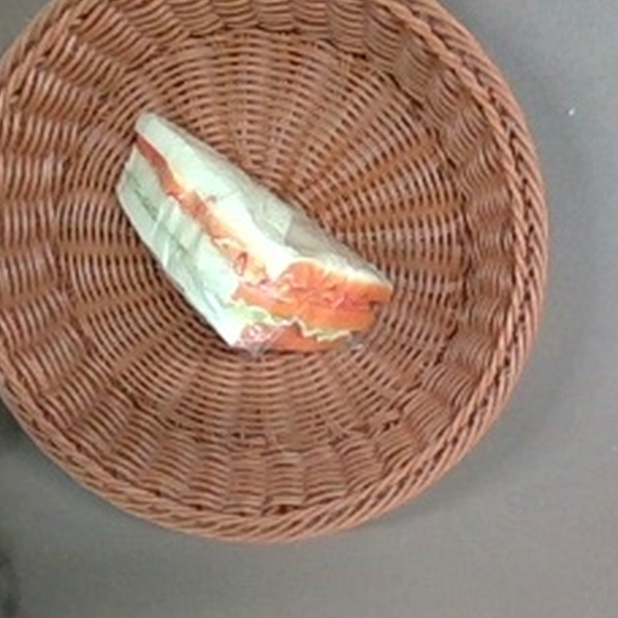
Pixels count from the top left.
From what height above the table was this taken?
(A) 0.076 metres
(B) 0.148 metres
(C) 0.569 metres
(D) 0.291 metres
C
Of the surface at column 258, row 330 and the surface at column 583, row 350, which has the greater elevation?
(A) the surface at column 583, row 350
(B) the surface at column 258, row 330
B
